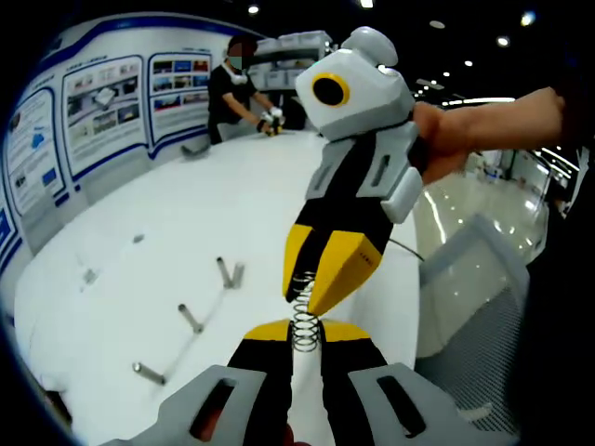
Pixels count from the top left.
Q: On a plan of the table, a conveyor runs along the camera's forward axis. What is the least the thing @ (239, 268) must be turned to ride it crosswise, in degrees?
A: 89
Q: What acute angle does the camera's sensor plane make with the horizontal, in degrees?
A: 56
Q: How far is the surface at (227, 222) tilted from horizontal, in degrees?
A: 0
